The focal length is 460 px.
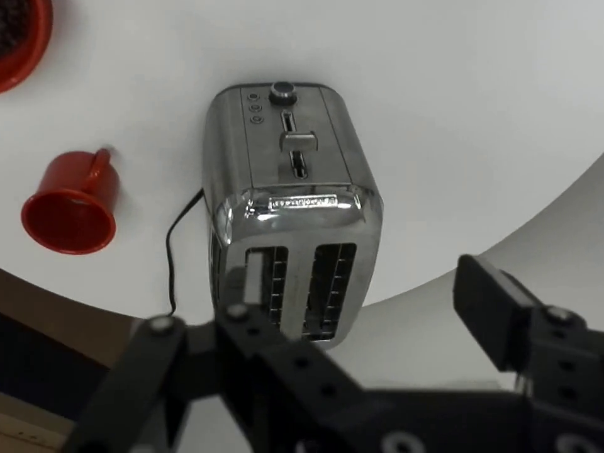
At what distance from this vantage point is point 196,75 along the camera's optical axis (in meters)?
0.456

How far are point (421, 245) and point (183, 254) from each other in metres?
0.334

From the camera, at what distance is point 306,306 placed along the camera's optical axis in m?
0.418

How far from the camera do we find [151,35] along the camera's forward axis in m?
0.425

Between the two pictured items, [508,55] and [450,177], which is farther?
[450,177]

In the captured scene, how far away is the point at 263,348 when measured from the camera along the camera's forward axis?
0.103 m

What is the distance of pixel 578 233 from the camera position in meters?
0.708

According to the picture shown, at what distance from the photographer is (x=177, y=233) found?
589mm

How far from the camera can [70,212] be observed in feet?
1.635

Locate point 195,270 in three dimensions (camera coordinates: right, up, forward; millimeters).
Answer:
(-149, -61, 638)

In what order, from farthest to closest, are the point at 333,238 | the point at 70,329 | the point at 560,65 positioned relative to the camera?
the point at 70,329 > the point at 560,65 > the point at 333,238

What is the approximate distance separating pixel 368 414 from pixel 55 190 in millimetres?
438

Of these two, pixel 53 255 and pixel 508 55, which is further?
pixel 53 255

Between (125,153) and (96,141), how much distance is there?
1.25 inches

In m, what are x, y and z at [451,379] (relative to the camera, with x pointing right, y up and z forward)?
(0.241, -0.249, 0.761)

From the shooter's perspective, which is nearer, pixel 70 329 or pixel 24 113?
pixel 24 113

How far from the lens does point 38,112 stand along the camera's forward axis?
1.492 feet

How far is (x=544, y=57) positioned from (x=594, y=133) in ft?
0.453

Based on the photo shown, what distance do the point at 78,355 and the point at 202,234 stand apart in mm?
590

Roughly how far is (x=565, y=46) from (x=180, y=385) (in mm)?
538

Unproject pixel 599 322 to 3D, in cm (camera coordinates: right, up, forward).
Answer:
(41.5, -13.4, 66.9)

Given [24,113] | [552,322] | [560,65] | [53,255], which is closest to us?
[552,322]

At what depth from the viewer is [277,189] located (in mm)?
352
